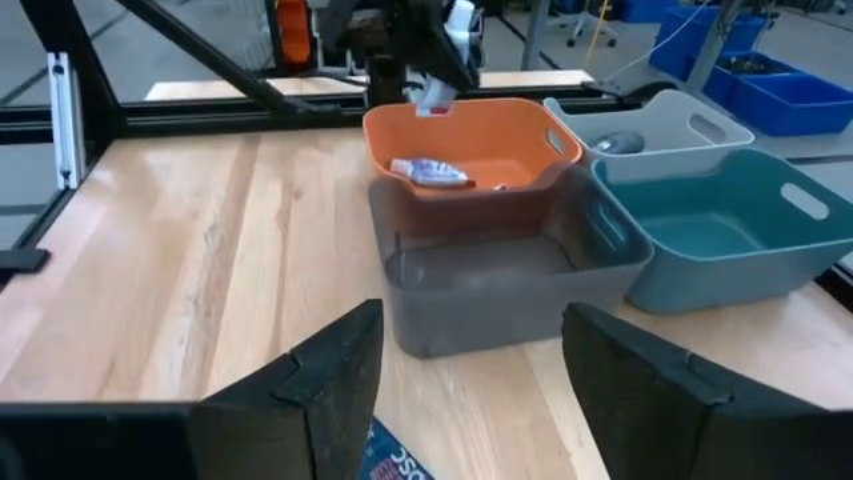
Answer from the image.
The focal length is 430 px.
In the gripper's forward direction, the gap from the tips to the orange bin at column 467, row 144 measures 424 mm.
